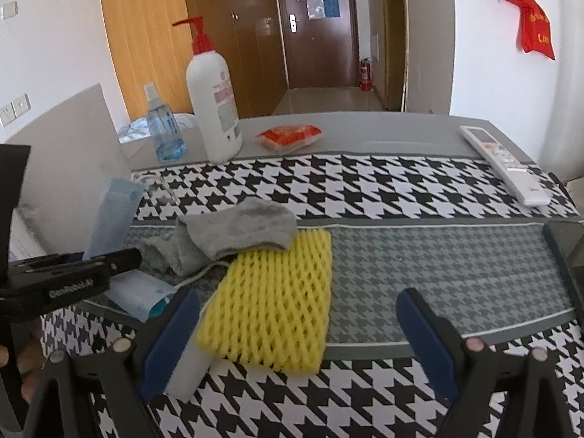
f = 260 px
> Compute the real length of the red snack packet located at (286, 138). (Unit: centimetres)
My estimate is 7.2 cm.
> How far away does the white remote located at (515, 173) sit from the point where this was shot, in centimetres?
It's about 22.7 cm away.
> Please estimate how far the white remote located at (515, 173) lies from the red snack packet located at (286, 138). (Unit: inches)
Roughly 11.4 in.
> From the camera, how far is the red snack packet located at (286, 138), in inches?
The depth is 12.7 in.
